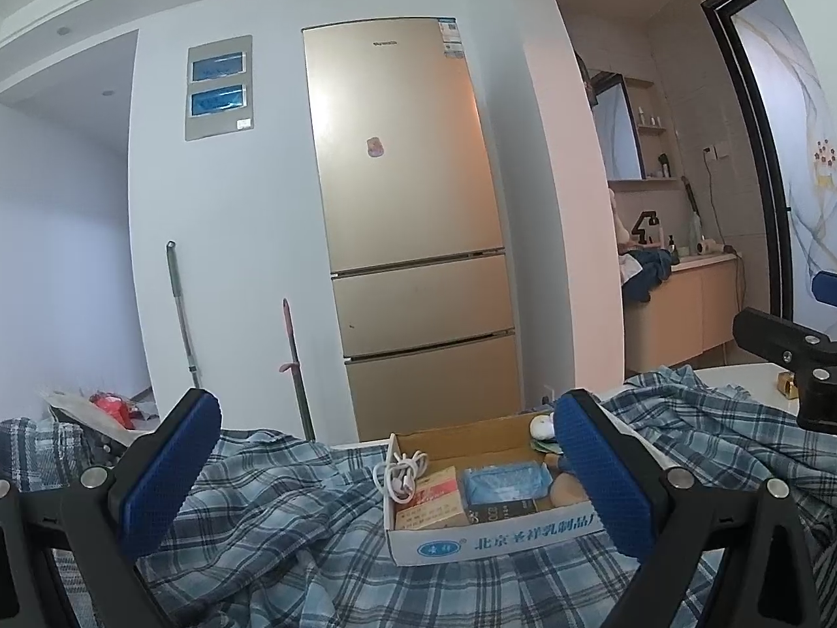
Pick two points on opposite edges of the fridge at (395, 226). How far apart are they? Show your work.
True size ≈ 50.9 cm
Edges: (327, 235), (497, 213)
Size in pixels = √((497 − 327)² + (235 − 213)²) = 171 px
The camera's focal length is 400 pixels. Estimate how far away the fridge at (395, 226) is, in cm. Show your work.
Distance from the camera = focal length × true size ÷ size in pixels = 400 × 50.9 ÷ 171 = 119.1 cm
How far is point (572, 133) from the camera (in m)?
1.276
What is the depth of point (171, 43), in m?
1.544
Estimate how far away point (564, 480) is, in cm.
30.0
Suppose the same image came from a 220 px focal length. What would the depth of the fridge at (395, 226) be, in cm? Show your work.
Distance from the camera = focal length × true size ÷ size in pixels = 220 × 50.9 ÷ 171 = 65.5 cm
